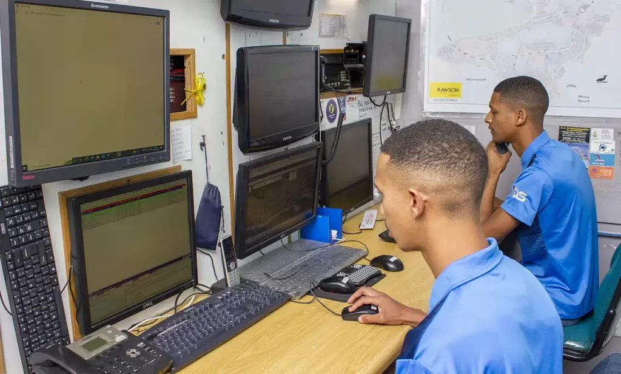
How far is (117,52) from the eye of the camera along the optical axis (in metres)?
1.40

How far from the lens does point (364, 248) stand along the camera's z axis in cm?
240

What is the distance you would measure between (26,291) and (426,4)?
95.2 inches

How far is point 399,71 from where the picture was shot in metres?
2.92

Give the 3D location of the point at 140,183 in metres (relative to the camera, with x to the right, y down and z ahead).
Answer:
(-0.49, -0.01, 1.58)

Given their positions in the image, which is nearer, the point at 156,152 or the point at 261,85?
the point at 156,152

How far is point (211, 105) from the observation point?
6.15 feet

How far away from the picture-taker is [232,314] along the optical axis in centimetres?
171

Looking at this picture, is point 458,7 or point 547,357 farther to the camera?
point 458,7

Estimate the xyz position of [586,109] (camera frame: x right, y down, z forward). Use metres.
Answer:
(1.35, -0.38, 2.68)

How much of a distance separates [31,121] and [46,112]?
4cm

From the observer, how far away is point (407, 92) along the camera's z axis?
316cm

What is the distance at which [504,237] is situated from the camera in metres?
2.48

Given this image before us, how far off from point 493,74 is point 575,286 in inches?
46.3

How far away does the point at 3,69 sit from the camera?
1170 millimetres

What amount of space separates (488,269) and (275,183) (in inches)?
42.3

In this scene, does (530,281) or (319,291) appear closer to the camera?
(530,281)

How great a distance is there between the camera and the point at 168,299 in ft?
5.90

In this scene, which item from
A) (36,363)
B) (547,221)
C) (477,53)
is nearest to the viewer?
(36,363)

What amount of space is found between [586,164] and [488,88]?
0.61 m

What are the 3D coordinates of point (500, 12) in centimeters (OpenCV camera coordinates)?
(96, -88, 279)

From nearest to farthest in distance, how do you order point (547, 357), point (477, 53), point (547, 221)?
point (547, 357), point (547, 221), point (477, 53)

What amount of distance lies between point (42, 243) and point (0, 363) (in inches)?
11.9
